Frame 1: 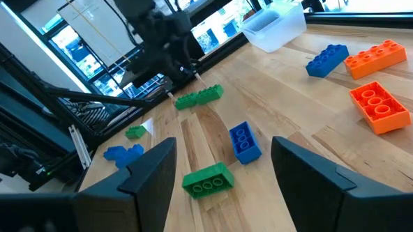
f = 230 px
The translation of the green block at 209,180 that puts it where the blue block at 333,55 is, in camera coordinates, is 0.208 m to the right, 0.183 m up and 0.076 m forward.
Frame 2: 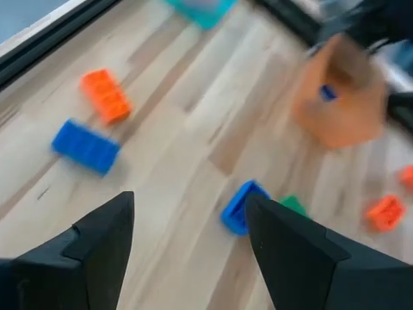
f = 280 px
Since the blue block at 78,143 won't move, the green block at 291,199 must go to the left in the image to meet it.
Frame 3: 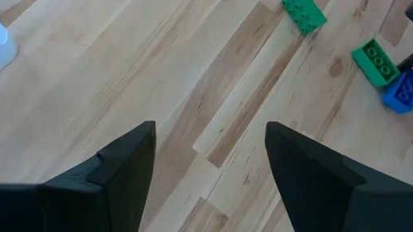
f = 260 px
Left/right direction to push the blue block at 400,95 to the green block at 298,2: left.
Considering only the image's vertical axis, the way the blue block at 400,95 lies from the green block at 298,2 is down.
